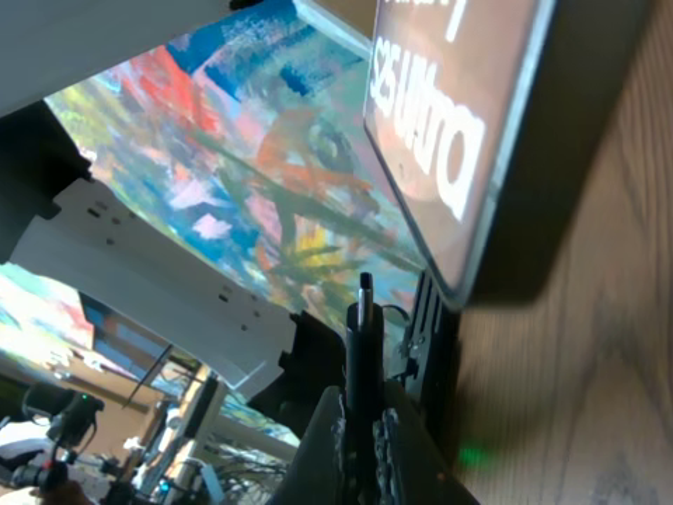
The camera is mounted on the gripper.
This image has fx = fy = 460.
The difference in camera distance, the point at <220, 72> minus the point at <571, 289>, is 53.0 cm.
Of the point at <285, 162> and the point at <607, 341>, nearest the camera position is the point at <607, 341>.
The range from the camera to the point at <609, 338> is 29.9 cm.
From where the picture was taken, the point at <356, 180> is about 100.1 cm away.
Seen from the camera, the point at <310, 80> lies at a depth of 82.5 cm.
The direct distance between the point at <285, 162> and the point at <220, 72> works out to 23.2 cm.
